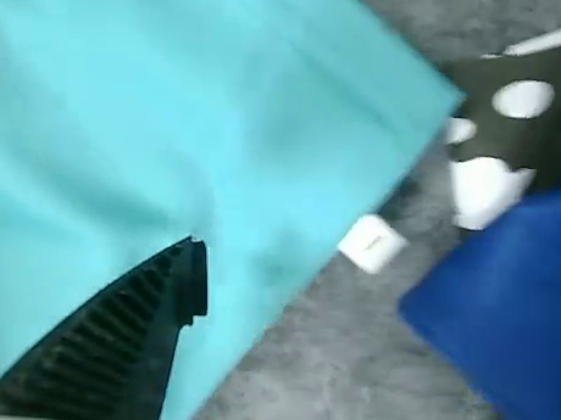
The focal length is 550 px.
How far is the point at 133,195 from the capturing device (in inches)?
6.61

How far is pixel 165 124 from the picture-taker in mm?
159

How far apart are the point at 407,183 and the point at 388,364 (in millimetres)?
65

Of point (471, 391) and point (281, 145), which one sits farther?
point (471, 391)

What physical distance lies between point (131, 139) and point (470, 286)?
0.101m

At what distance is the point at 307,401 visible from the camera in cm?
19.9

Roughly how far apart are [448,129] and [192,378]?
0.390 feet

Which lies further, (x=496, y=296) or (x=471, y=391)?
(x=471, y=391)

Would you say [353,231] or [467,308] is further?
[353,231]

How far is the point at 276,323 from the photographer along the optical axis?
0.611 feet

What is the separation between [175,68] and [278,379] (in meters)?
0.111

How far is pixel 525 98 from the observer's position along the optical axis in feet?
0.458

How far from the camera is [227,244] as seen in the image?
0.174 metres

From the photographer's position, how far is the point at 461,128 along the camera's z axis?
0.147 meters

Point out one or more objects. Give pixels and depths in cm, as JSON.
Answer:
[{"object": "white tag", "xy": [372, 242], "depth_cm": 17.3}, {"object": "black dotted garment", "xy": [542, 99], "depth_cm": 13.9}, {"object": "teal shirt", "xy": [73, 91], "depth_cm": 15.5}, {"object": "blue shirt", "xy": [537, 309], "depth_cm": 13.6}]

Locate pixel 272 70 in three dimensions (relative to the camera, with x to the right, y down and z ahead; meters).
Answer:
(-0.002, -0.039, 0.153)

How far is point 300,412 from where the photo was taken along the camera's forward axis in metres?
0.201

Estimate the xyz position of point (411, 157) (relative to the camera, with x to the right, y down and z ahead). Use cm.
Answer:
(3.7, -1.5, 15.9)
